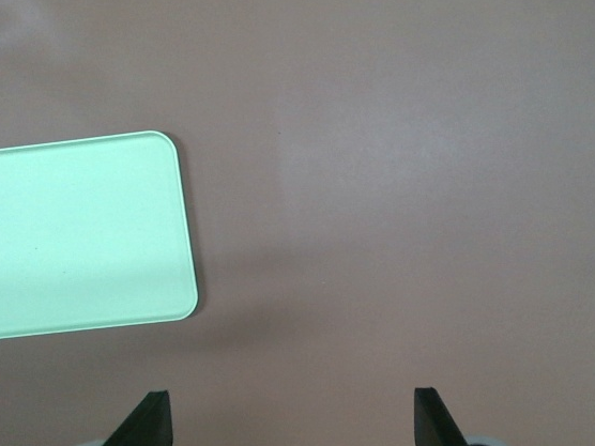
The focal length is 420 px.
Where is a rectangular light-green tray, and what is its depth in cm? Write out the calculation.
Pixel: (84, 248)
Edges: (68, 141), (87, 329)
Apparent size = √((87 - 68)² + (329 - 141)²) = 189 px
True size ≈ 26.8 cm
Depth = focal length · true size / apparent size = 420 · 26.8 / 189 = 59.6 cm
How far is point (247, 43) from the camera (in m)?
0.550
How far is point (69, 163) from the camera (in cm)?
57.0
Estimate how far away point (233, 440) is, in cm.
62.0
